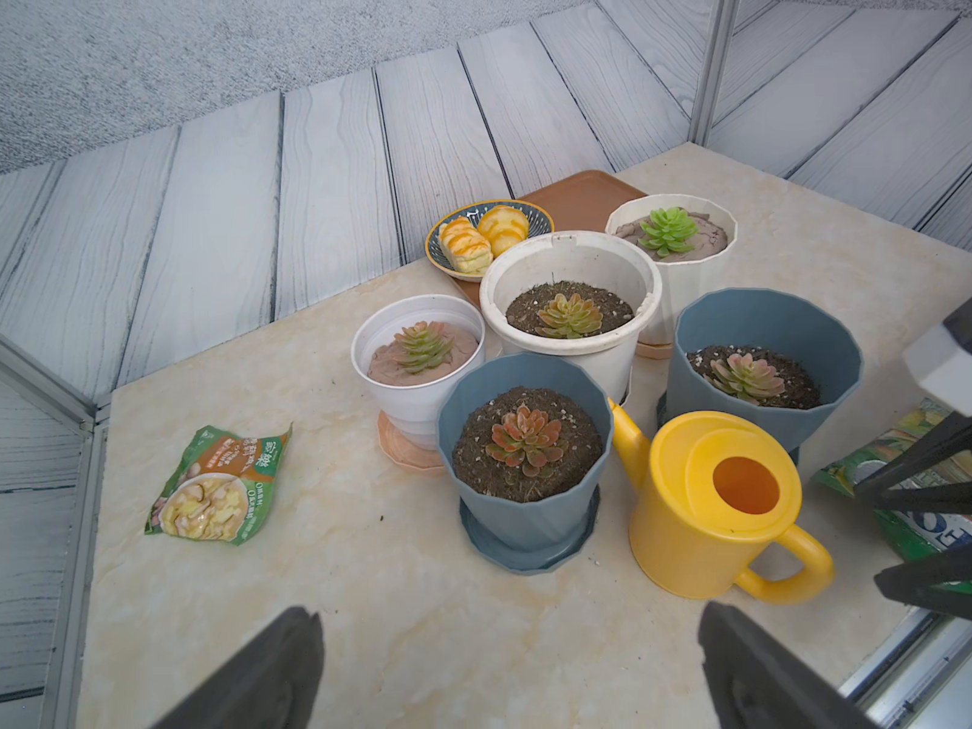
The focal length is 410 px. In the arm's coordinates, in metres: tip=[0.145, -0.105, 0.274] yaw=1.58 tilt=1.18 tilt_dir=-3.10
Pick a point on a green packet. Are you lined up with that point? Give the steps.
Green packet: pixel (935, 530)
Where the gripper would land if lowered straight down: (530, 718)
Gap right in the picture: about 0.337 m
Gap up in the picture: about 0.111 m
Picture right, in the arm's axes = (cos(yaw), sin(yaw)) = (cos(1.58), sin(1.58)) = (-0.009, 1.000)
Picture up, in the arm's axes = (-sin(yaw), cos(yaw)) = (-1.000, -0.009)
Move = gap right * picture right + gap up * picture up = 0.337 * (-0.009, 1.000) + 0.111 * (-1.000, -0.009) = (-0.114, 0.336) m
Target = tip + move = (0.145, -0.105) + (-0.114, 0.336) = (0.031, 0.231) m
Length of the move = sqrt((-0.114)^2 + 0.336^2) = 0.355 m
Lined up (within 0.02 m)? 0.355 >= 0.02, so no
